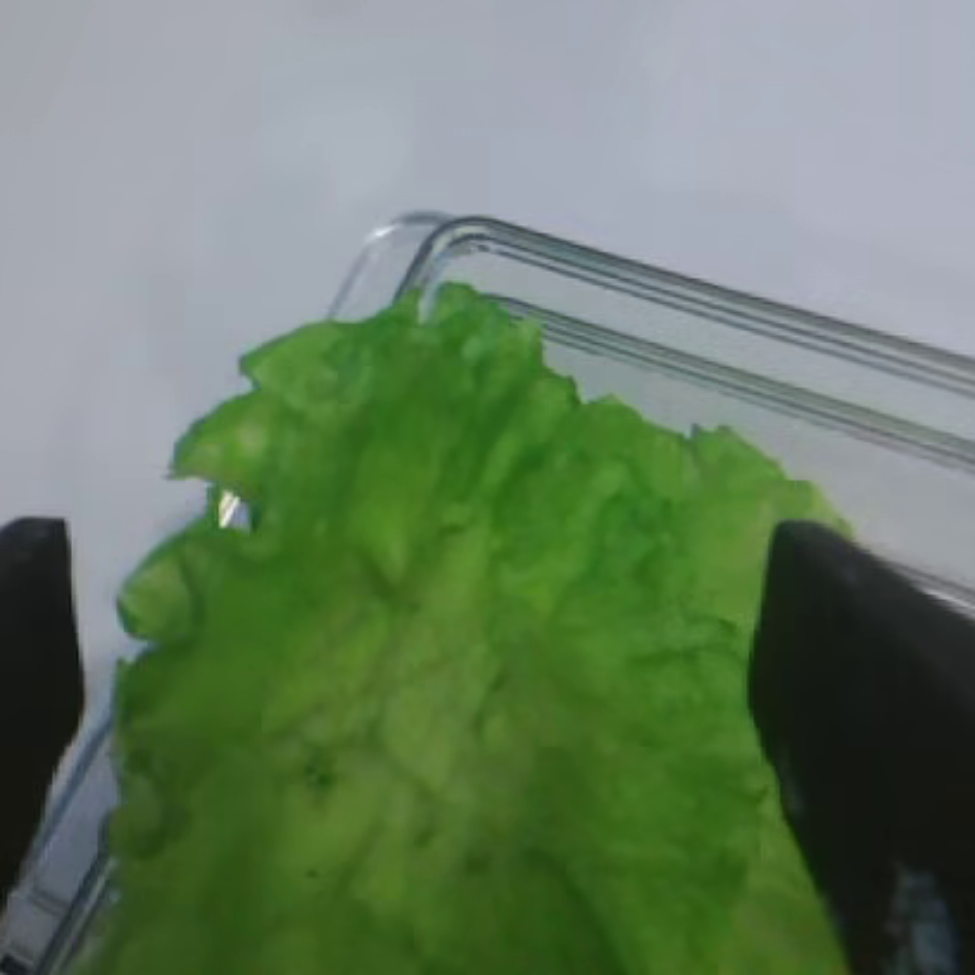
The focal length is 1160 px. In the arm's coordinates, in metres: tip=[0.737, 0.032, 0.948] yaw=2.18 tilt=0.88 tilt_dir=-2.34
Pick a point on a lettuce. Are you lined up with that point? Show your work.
Lettuce: at (438, 726)
Going straight down, the gripper lands at: (491, 702)
Offset right in the picture: about -0.007 m
Offset up in the picture: about -0.003 m
Picture right, in the arm's axes = (cos(yaw), sin(yaw)) = (cos(2.18), sin(2.18)) = (-0.572, 0.820)
Picture up, in the arm's axes = (-sin(yaw), cos(yaw)) = (-0.820, -0.572)
Move = offset right * picture right + offset up * picture up = -0.007 * (-0.572, 0.820) + (-0.003) * (-0.820, -0.572) = (0.006, -0.004) m
Target = tip + move = (0.737, 0.032) + (0.006, -0.004) = (0.743, 0.028) m
Length of the move = sqrt(0.006^2 + (-0.004)^2) = 0.007 m
Lined up (within 0.02 m)? 0.007 < 0.02, so yes
